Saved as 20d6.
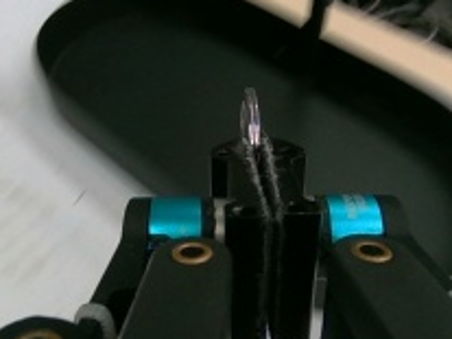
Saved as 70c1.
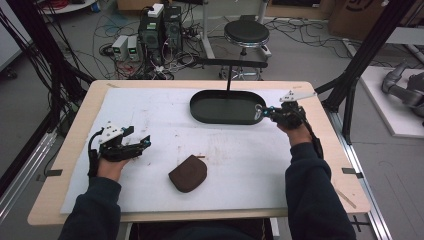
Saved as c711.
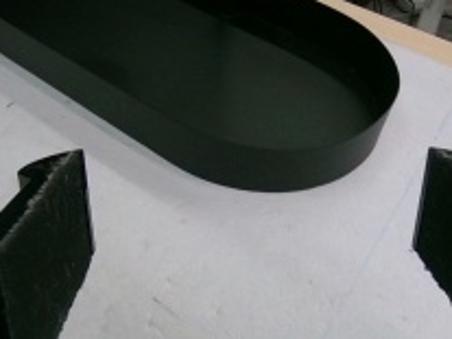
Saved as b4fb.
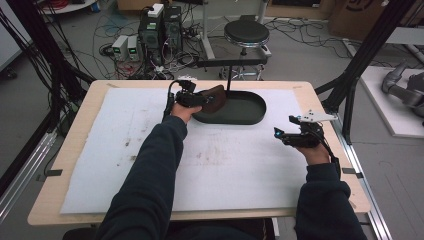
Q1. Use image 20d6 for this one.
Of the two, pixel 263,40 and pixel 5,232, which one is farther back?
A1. Pixel 263,40, by depth.

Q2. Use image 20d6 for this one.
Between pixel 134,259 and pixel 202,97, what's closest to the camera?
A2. Pixel 134,259, I think.

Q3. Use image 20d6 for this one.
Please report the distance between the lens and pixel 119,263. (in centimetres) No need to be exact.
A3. Maybe 8 centimeters.

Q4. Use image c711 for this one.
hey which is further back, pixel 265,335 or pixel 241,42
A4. Farther: pixel 241,42

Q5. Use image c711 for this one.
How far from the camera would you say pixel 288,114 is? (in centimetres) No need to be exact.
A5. Approximately 29 centimeters.

